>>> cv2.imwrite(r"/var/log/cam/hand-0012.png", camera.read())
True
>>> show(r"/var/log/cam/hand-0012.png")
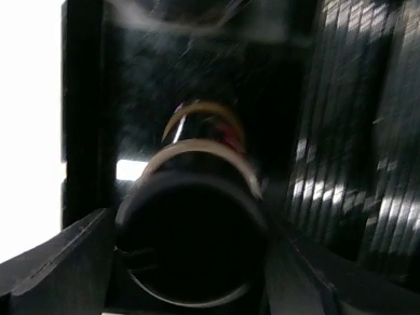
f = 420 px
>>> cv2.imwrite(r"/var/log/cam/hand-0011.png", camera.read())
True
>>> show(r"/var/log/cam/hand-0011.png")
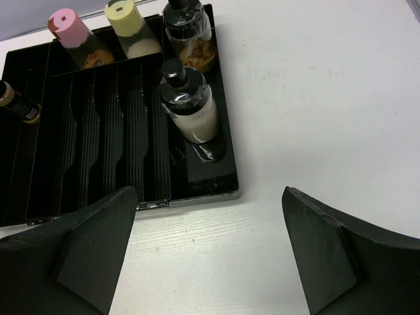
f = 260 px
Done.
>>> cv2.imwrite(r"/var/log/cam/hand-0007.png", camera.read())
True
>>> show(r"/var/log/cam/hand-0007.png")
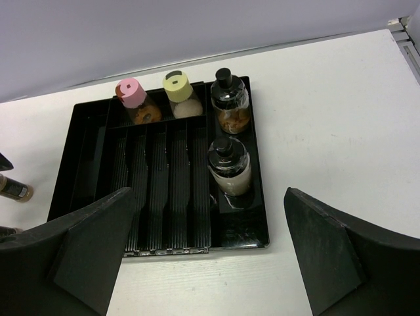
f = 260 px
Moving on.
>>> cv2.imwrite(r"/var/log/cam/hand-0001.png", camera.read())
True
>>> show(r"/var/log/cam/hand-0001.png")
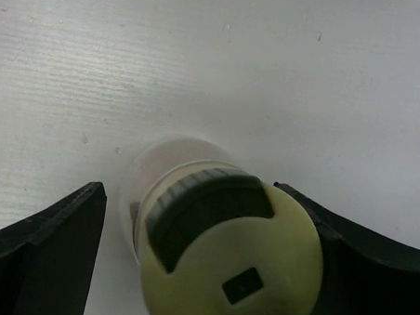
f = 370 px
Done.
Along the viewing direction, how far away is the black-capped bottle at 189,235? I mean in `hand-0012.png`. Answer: The depth is 12.5 centimetres.
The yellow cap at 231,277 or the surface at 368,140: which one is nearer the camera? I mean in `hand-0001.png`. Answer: The yellow cap at 231,277 is closer to the camera.
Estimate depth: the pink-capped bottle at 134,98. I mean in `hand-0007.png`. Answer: Roughly 47.7 centimetres.
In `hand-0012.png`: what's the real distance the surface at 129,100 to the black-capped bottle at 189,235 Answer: Around 8.8 centimetres, point to point.
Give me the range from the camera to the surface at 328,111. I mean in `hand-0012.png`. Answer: 18.9 centimetres from the camera.
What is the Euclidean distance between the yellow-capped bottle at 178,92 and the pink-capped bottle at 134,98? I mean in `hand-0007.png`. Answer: My estimate is 8.7 centimetres.
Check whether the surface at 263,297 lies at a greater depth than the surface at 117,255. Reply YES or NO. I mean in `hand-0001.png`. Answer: NO.
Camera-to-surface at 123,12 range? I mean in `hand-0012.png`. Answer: 17.9 centimetres or so.
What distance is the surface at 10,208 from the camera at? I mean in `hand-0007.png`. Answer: 54.7 centimetres, roughly.
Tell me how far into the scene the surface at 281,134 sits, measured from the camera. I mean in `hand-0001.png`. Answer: Its depth is about 20.4 centimetres.
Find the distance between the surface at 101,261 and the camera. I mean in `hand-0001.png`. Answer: 18.7 centimetres.
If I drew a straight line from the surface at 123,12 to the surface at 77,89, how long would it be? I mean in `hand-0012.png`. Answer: ~4.3 centimetres
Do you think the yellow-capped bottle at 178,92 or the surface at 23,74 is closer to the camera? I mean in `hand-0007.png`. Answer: The yellow-capped bottle at 178,92 is the nearer one.
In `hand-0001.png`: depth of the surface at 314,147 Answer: Maybe 20.8 centimetres.
